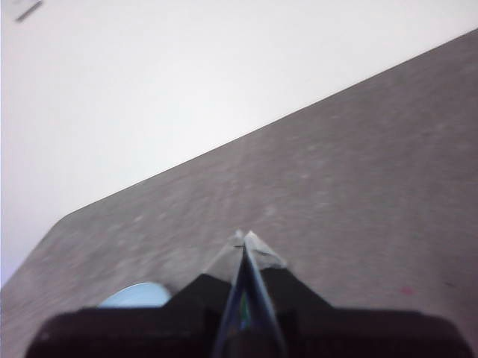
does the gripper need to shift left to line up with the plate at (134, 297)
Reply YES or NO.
YES
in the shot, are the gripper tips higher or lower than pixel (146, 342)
In the shot, the gripper tips appear higher than pixel (146, 342).
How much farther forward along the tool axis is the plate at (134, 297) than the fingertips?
Close to 28.9 cm.
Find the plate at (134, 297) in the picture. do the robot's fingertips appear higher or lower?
In the picture, the robot's fingertips appear higher than the plate at (134, 297).
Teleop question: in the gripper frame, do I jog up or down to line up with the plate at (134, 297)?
The gripper should go down.
